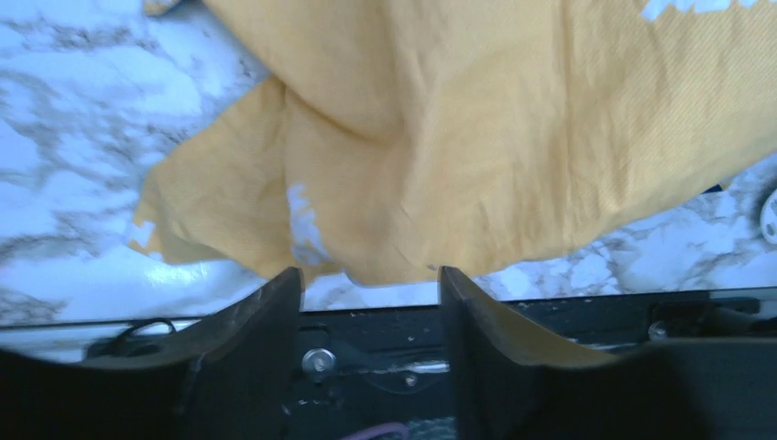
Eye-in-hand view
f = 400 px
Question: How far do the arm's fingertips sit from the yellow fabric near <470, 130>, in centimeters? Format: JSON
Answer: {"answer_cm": 12.4}

